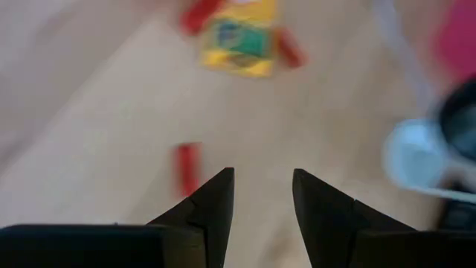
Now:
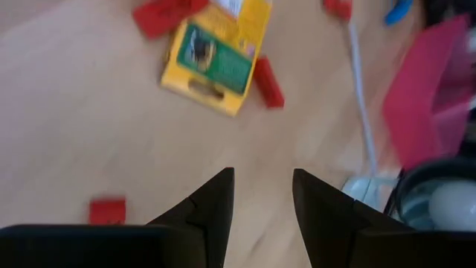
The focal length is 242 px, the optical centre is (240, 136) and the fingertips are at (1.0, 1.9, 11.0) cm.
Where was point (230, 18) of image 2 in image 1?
[245, 6]
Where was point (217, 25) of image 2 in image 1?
[237, 14]
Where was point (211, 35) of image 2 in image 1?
[234, 22]
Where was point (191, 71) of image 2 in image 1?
[222, 50]
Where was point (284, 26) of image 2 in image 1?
out of view
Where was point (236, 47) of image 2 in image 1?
[256, 25]
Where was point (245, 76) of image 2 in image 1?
[267, 46]
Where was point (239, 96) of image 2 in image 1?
[265, 61]
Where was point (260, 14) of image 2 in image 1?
out of view
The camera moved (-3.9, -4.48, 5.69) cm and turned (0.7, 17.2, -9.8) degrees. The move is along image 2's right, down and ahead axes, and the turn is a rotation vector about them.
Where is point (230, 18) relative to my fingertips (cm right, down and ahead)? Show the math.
Match in image 1: (245, 6)
Lens distortion: small
Without the rotation = (245, 6) rotated by (-0.7, -17.2, 9.8) degrees = (194, 3)
Disparity in x = 194 - 230 = -36 px
Pixels from centre = 194 - 240 = -46 px
Depth = (focal length * move right - pixels from centre * move ahead) / disparity = (242 * (-3.9) - (-46) * 5.69) / (-36) = (-943.8 - (-261.74)) / (-36) = -682.06 / (-36) = 18.9 cm
Right of the camera = (x - centre x) * depth / focal length = (230 - 240) * 18.9 / 242 = -0.8 cm
Down from the camera = (y - centre y) * depth / focal length = (18 - 136) * 18.9 / 242 = -9.2 cm
From the fingertips = (right, down, depth) - fingertips = (-0.8, -9.2, 18.9) - (1.0, 1.9, 11.0) = (-1.8, -11.1, 7.9) cm
Would the fingertips close on that exact spot? no
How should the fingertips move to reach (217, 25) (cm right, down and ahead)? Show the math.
Match in image 1: (237, 14)
Lens distortion: small
Without the rotation = (237, 14) rotated by (-0.7, -17.2, 9.8) degrees = (184, 8)
Disparity in x = 184 - 217 = -33 px
Pixels from centre = 184 - 240 = -56 px
Depth = (focal length * move right - pixels from centre * move ahead) / disparity = (242 * (-3.9) - (-56) * 5.69) / (-33) = (-943.8 - (-318.64)) / (-33) = -625.16 / (-33) = 18.9 cm
Right of the camera = (x - centre x) * depth / focal length = (217 - 240) * 18.9 / 242 = -1.8 cm
Down from the camera = (y - centre y) * depth / focal length = (25 - 136) * 18.9 / 242 = -8.7 cm
From the fingertips = (right, down, depth) - fingertips = (-1.8, -8.7, 18.9) - (1.0, 1.9, 11.0) = (-2.8, -10.6, 7.9) cm
Would the fingertips close on that exact spot? no
